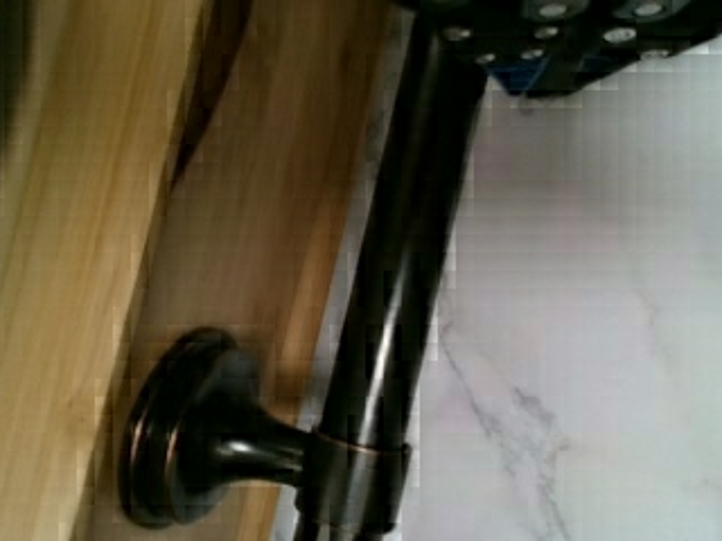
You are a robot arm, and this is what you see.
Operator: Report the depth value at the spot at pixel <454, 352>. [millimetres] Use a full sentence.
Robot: From where the picture was taken, the spot at pixel <454, 352> is about 230 millimetres away.
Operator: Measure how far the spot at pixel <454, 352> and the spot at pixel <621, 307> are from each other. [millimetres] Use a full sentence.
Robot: The vector from the spot at pixel <454, 352> to the spot at pixel <621, 307> has a length of 55 millimetres.
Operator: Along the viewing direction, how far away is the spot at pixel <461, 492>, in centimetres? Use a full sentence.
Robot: The z-distance from the camera to the spot at pixel <461, 492> is 22.6 centimetres.
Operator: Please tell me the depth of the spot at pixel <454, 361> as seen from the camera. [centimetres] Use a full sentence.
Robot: The camera sees the spot at pixel <454, 361> at a depth of 23.0 centimetres.
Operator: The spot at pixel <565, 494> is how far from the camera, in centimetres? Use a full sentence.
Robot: The spot at pixel <565, 494> lies at roughly 21.7 centimetres from the camera.
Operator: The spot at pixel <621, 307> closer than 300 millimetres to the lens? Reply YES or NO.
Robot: YES
